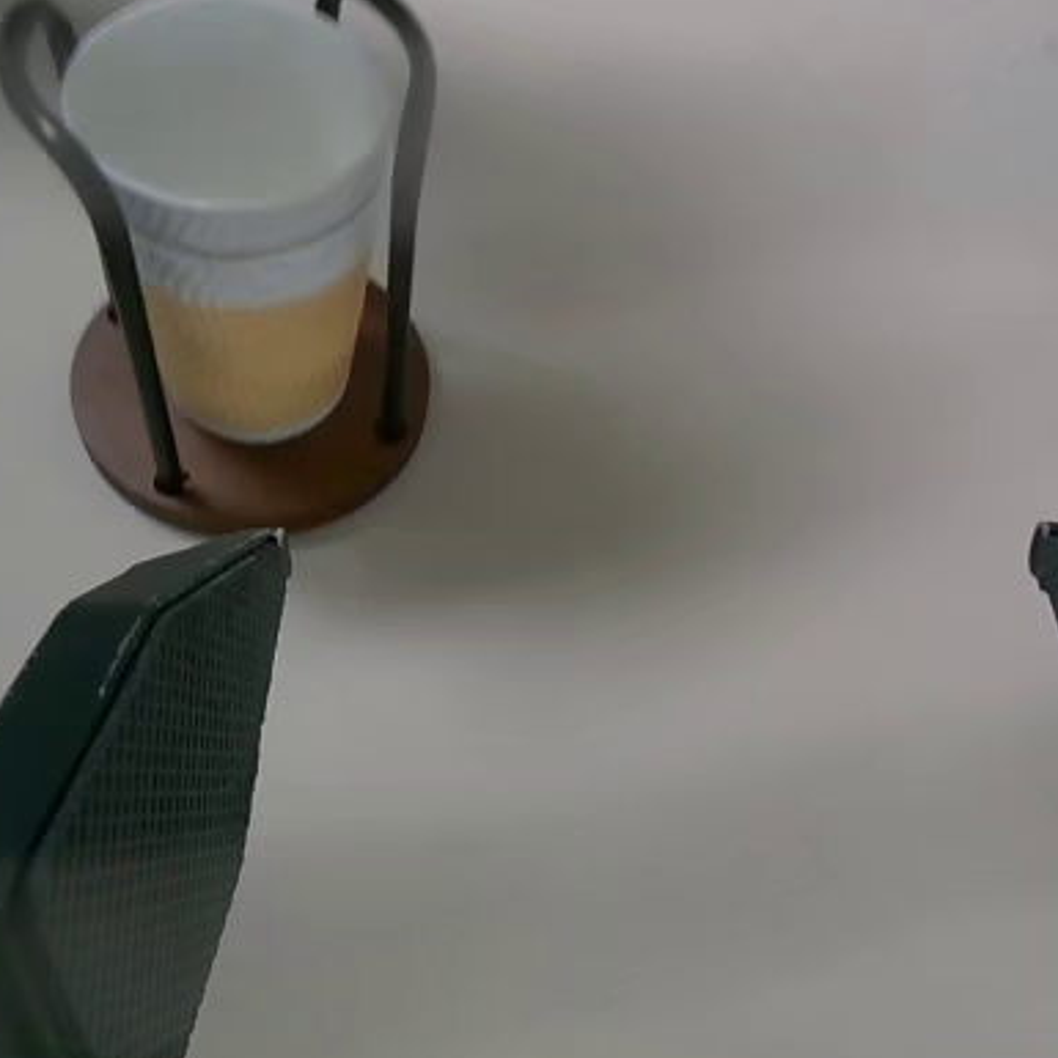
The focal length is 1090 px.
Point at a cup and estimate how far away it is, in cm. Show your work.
Location: (234, 119)
Edges: (136, 250), (395, 150)
Size in pixels = √((395 − 136)² + (250 − 150)²) = 278 px
Actual size ≈ 5.9 cm
Depth = focal length × actual size / size in pixels = 1090 × 5.9 / 278 = 23.1 cm
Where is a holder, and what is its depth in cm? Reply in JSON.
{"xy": [179, 474], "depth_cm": 29.4}
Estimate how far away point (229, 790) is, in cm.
8.7
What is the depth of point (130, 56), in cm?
22.1
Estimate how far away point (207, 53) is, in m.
0.227
